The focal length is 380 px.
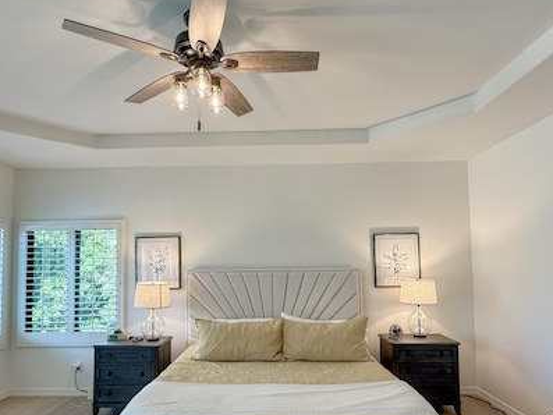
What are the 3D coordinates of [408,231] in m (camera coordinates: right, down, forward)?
(1.51, 0.31, 4.37)

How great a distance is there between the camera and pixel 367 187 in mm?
4468

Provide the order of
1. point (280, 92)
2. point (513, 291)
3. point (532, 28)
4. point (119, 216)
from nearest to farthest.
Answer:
point (532, 28) → point (280, 92) → point (513, 291) → point (119, 216)

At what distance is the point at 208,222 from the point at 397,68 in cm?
256

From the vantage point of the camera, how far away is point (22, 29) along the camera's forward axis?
7.46ft

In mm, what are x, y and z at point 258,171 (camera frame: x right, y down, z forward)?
(-220, -385, 4484)

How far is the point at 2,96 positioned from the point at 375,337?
4216 millimetres

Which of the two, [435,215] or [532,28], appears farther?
[435,215]

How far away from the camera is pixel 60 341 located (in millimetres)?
4115

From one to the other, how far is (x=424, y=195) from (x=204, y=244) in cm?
261

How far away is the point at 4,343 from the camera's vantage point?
4083mm

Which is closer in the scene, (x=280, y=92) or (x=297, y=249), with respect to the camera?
(x=280, y=92)

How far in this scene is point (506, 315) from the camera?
376 centimetres

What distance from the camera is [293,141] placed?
3922mm

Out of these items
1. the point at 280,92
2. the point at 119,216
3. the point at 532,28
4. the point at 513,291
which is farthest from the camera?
the point at 119,216

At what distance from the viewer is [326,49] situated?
2.55 meters

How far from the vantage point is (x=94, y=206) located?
4.43 metres

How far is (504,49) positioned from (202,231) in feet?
10.5

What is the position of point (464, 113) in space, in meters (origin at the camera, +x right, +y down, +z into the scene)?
(1.55, -0.75, 3.28)

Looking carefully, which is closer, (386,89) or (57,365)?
(386,89)

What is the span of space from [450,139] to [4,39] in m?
3.68

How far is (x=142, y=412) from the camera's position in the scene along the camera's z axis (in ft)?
6.72

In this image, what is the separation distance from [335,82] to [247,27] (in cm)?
91
